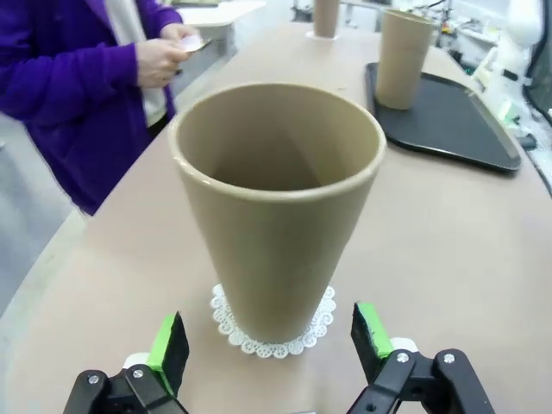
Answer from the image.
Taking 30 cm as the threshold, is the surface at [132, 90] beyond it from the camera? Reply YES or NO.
YES.
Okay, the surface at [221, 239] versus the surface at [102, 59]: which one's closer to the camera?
The surface at [221, 239].
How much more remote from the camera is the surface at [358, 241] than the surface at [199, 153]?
Approx. 14 cm.
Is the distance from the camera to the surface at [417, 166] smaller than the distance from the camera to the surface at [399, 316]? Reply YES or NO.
NO.
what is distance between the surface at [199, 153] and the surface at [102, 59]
Approx. 41 cm.
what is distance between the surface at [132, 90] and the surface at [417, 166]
Approx. 52 cm.
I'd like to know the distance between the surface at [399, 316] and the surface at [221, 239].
Approx. 18 cm.
